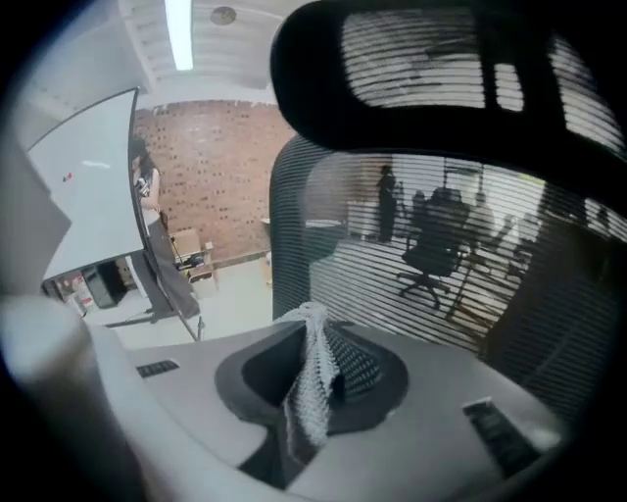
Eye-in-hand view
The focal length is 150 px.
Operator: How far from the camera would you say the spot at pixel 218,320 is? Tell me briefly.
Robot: 1.12 m from the camera.
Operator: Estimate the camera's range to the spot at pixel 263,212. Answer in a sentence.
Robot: It's about 2.11 m away.
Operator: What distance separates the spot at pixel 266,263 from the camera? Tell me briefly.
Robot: Somewhere near 1.67 m.
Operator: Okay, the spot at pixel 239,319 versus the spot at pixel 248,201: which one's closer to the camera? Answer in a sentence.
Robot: That's the spot at pixel 239,319.
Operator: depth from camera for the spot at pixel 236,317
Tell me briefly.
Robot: Looks like 1.17 m.
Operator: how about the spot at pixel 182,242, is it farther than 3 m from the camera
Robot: no
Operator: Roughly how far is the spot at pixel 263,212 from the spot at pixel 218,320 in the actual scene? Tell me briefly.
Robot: Approximately 1.55 m.
